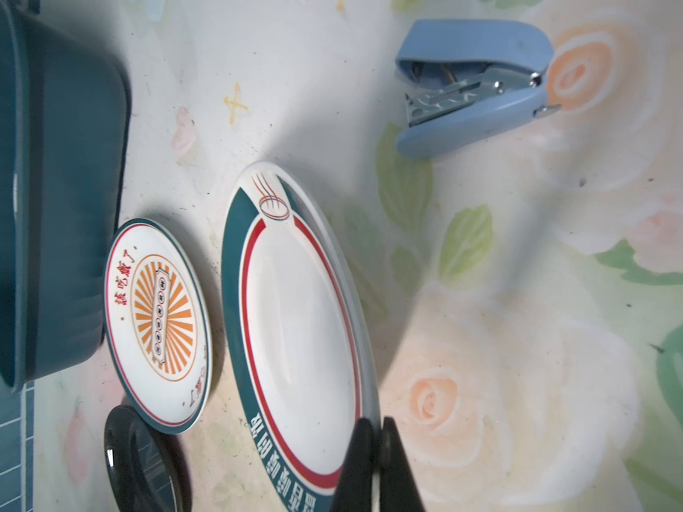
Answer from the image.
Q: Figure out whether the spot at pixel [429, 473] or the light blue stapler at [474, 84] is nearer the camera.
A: the light blue stapler at [474, 84]
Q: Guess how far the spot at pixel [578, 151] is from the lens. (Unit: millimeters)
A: 106mm
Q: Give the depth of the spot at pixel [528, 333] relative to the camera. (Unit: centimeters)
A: 12.0cm
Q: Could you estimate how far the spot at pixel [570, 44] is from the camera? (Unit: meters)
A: 0.106m
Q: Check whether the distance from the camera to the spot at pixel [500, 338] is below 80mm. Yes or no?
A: no
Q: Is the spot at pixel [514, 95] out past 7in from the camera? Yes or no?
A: no
